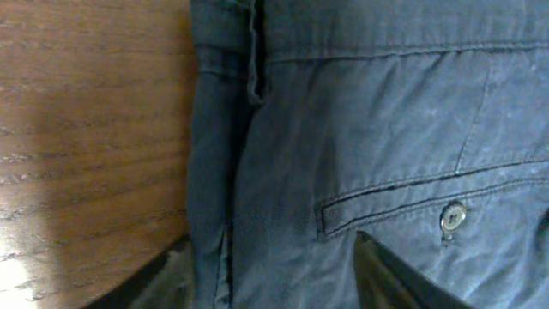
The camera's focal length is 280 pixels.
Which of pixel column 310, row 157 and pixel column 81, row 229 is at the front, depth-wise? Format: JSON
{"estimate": "pixel column 81, row 229"}
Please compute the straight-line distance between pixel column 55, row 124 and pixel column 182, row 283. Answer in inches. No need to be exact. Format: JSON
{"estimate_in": 2}
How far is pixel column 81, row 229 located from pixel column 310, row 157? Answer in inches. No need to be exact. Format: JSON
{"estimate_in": 3}
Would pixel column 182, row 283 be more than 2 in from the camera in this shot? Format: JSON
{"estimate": true}
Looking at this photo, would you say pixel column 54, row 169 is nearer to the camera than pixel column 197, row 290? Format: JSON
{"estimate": true}
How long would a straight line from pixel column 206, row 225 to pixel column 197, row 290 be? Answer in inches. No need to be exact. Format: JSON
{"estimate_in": 1}
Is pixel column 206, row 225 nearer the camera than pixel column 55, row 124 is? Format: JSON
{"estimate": false}
